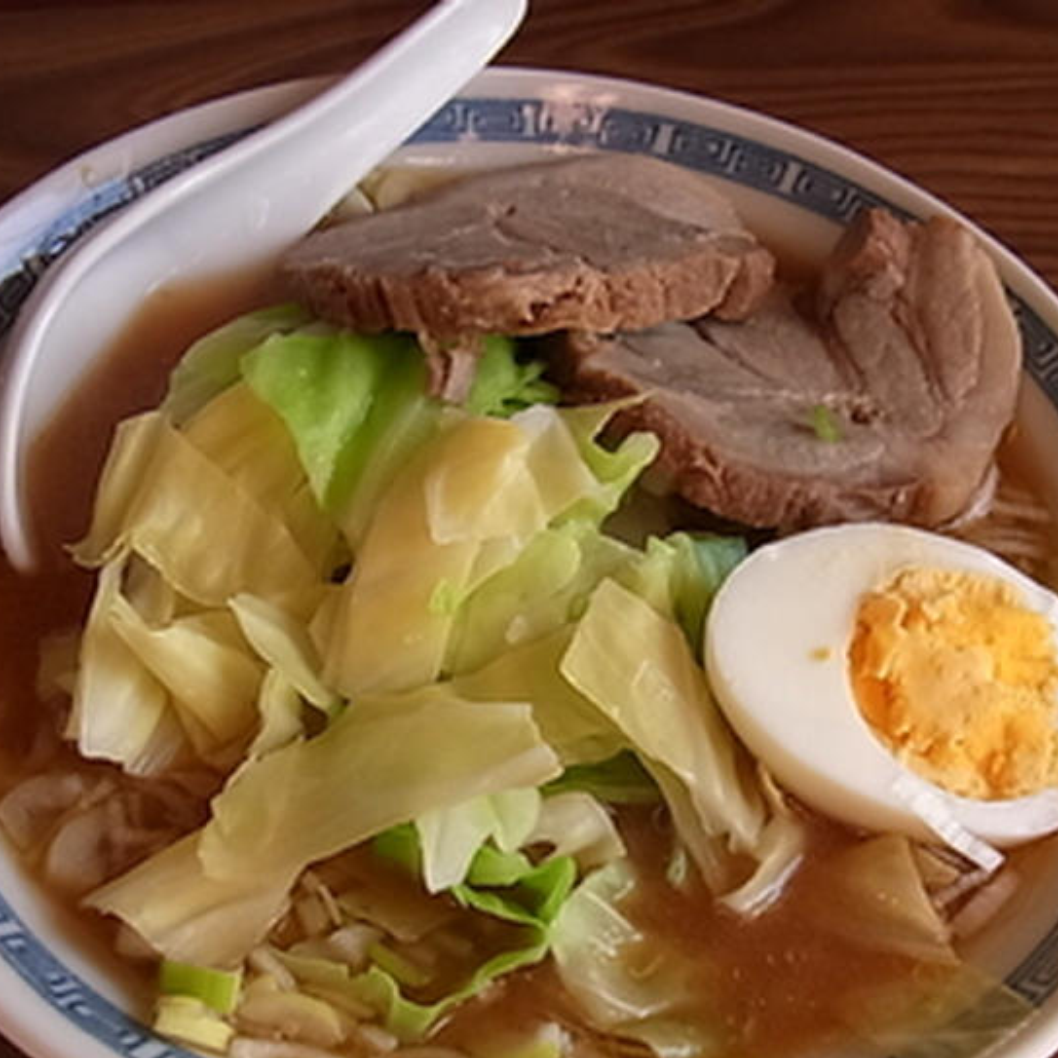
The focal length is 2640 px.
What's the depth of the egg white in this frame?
Around 37.7 cm

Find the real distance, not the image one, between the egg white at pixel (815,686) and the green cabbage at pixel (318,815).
Around 7.4 cm

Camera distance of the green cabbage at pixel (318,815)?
Around 35.9 cm

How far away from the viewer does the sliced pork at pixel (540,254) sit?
Around 39.7 cm

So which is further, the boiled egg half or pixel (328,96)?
Pixel (328,96)

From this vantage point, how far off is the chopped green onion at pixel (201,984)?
Around 34.9 cm

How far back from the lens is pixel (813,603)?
Around 38.3 cm

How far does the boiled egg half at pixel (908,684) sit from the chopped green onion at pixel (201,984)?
Around 10.8 cm

